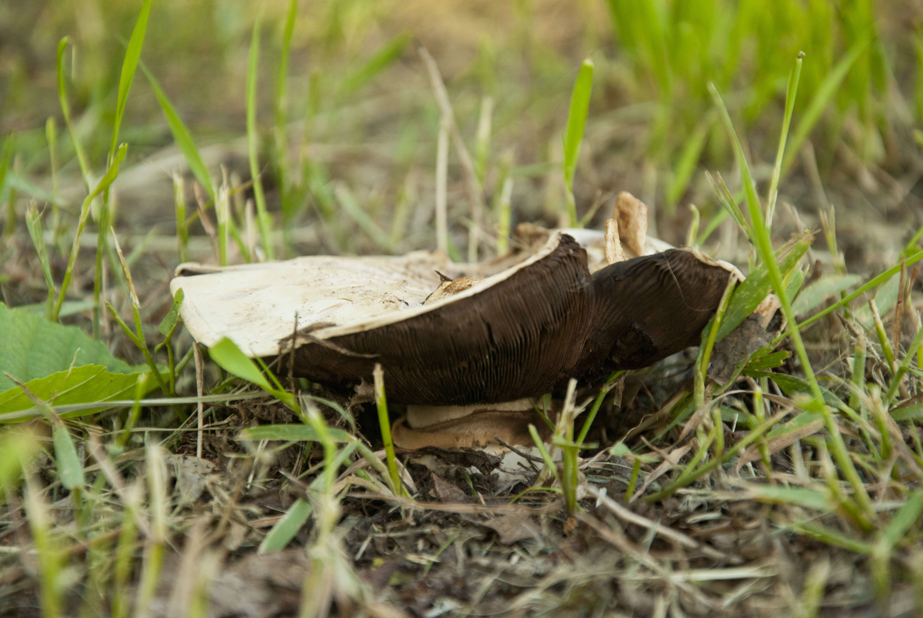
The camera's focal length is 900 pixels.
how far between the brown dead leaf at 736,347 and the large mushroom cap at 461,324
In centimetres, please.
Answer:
6.2
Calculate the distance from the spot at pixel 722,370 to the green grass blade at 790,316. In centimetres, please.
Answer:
2.5
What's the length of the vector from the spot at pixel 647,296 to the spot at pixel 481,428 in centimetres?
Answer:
4.9
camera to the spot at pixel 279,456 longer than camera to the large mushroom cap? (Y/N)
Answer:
Y
